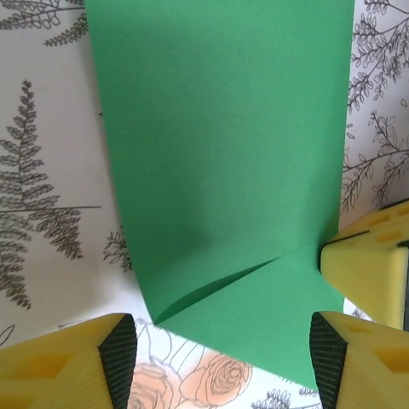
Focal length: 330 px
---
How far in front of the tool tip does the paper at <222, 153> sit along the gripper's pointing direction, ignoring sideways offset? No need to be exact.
40 mm
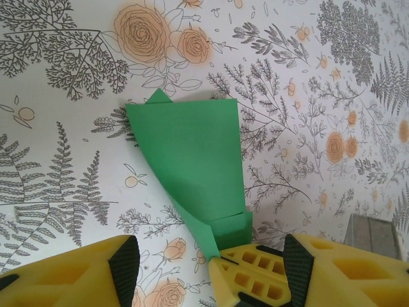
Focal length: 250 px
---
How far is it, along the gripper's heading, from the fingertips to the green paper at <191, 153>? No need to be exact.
103 mm
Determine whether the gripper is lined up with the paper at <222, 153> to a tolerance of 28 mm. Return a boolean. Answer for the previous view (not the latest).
false
